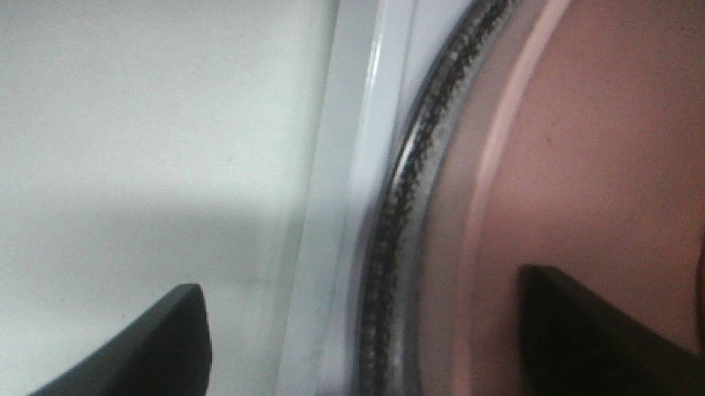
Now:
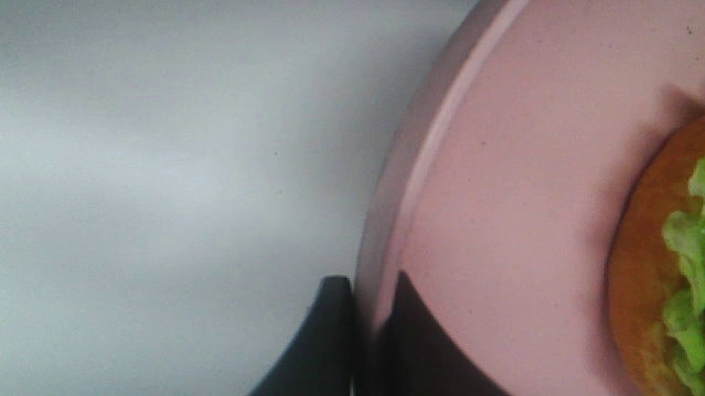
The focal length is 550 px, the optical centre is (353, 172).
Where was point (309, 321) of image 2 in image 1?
on the gripper
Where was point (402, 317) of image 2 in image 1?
on the gripper
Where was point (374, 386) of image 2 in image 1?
on the gripper
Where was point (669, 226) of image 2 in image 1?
out of view
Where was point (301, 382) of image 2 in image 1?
on the gripper
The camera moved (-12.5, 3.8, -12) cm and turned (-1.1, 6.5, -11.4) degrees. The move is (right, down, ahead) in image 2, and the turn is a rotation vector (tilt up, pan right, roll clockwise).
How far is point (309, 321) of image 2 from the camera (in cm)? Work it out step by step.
Same point in image 1: it moves with the camera, so can't triangulate
Depth: about 9.6 cm
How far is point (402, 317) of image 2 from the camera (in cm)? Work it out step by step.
Same point in image 1: it moves with the camera, so can't triangulate
Depth: about 9.7 cm
